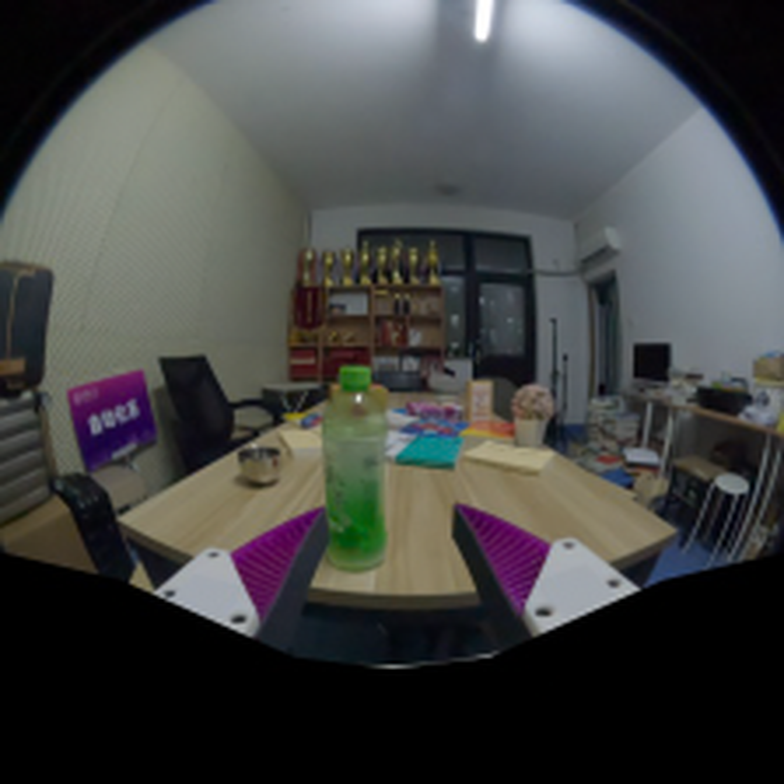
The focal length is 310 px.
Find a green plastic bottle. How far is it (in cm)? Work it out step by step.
Position in the image: (355, 414)
Edges: (327, 467), (383, 467)
Span in pixels = 383 − 327 = 56 px
Real span ≈ 5.2 cm
Distance from the camera = focal length × real span / span in pixels = 310 × 5.2 / 56 = 28.8 cm
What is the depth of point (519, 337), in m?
3.679
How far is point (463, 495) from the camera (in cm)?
48.6
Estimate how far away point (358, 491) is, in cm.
27.4
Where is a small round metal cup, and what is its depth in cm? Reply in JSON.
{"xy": [257, 463], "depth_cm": 47.5}
